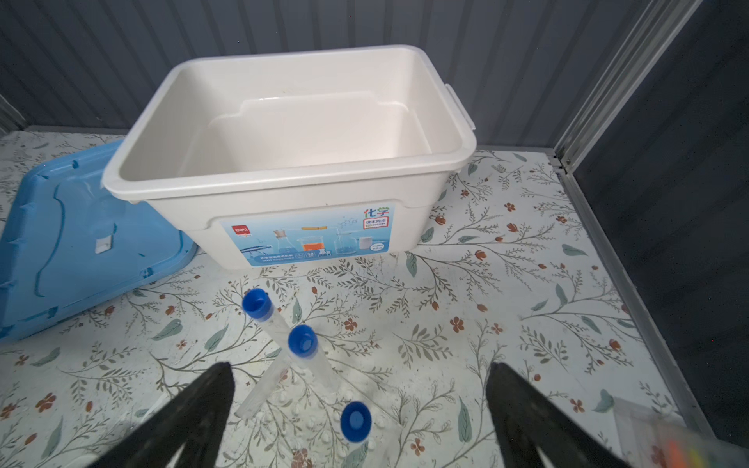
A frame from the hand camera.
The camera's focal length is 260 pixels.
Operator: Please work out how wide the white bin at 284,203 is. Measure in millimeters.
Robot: That'd be about 318 mm.
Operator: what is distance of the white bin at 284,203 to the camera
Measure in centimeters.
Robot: About 24.0 cm.
